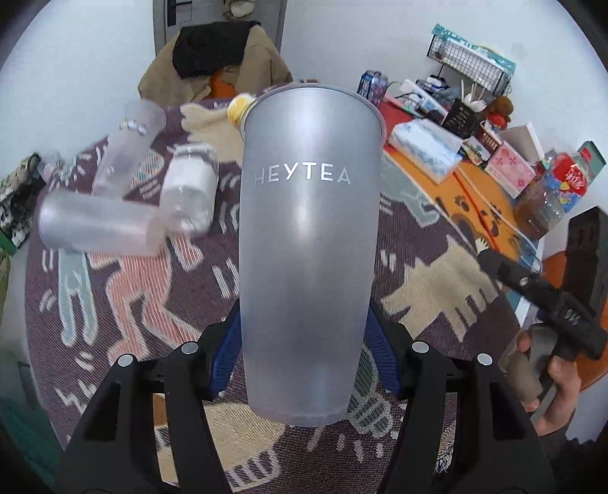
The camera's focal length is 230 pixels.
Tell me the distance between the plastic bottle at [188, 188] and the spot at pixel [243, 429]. Around 24.2 centimetres.
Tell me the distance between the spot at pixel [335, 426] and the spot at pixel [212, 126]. Around 47.7 centimetres.
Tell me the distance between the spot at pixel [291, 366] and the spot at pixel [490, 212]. Around 53.4 centimetres.
